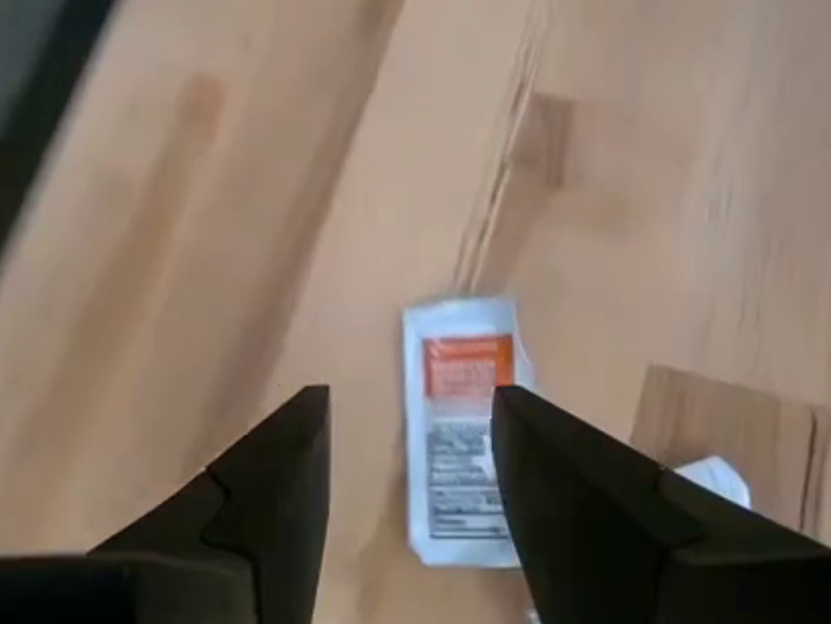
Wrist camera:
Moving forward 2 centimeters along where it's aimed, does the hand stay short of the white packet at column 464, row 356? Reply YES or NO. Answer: YES.
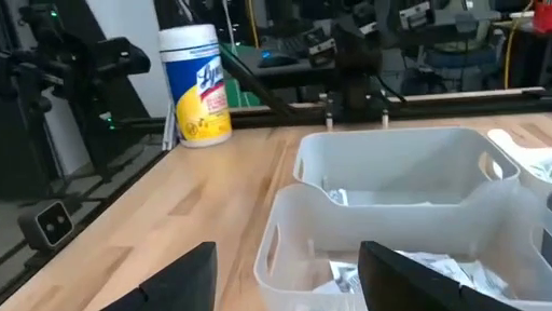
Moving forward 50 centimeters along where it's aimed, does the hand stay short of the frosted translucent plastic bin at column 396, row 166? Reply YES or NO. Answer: NO.
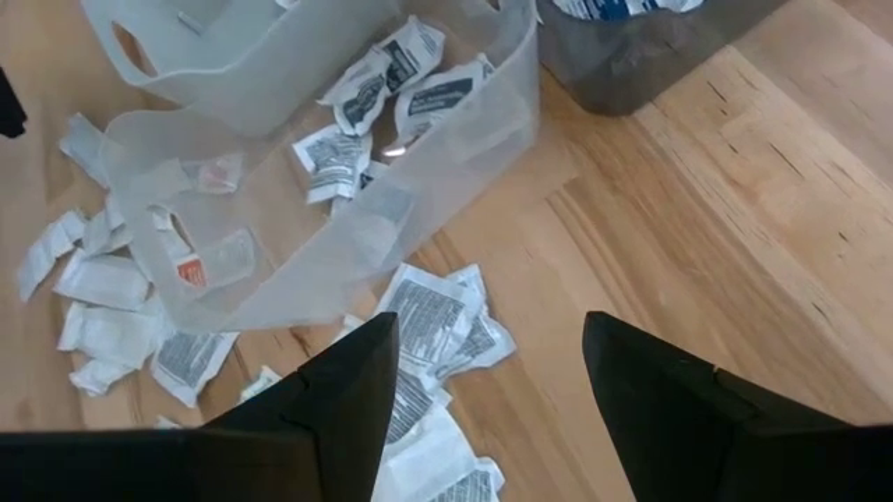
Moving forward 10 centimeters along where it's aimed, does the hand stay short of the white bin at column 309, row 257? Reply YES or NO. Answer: NO.
